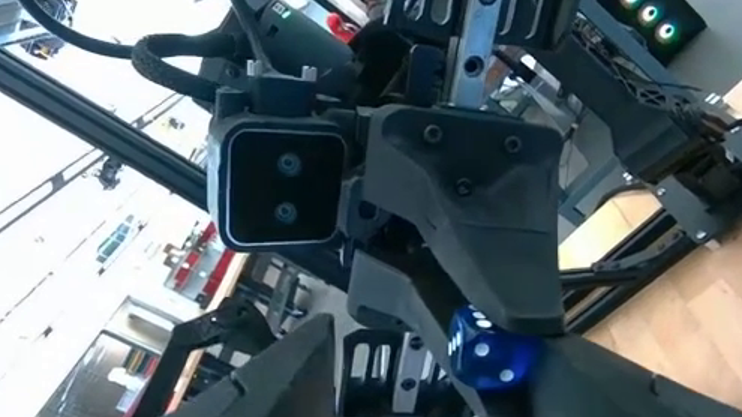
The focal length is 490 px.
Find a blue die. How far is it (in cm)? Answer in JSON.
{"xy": [495, 354], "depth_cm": 10.6}
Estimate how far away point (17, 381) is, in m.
4.275
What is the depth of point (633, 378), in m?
0.074
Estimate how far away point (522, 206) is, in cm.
12.9
